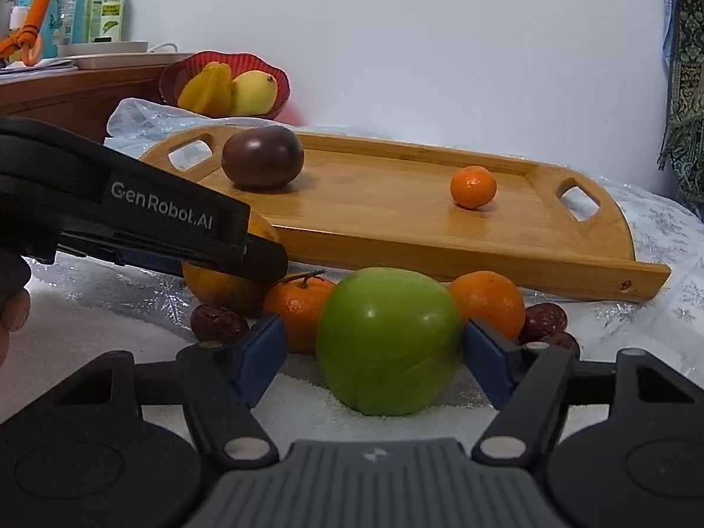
Input: Which direction, left or right, would you tug the dark red fruit at (547,318) to get it nearer the middle of the image?
(A) right (B) left
Output: (B)
Input: Sliding the dark purple fruit at (259,159) toward the green apple? Push it left or right, as the camera sees it?
(A) right (B) left
Output: (A)
Input: If a portrait-mode effect kept the foreground crisp and blurred the background, which of the dark purple fruit at (259,159) or the green apple would end up blurrier?
(A) the green apple (B) the dark purple fruit
Output: (B)
Input: If the green apple stays put and the dark purple fruit at (259,159) is nudged so they touch, which way is the dark purple fruit at (259,159) nudged, right or left, as the camera sees it?
(A) right (B) left
Output: (A)
Input: Trimming the picture strip by strip from its bottom, does the green apple survive longer than the dark purple fruit at (259,159)?
(A) yes (B) no
Output: (B)
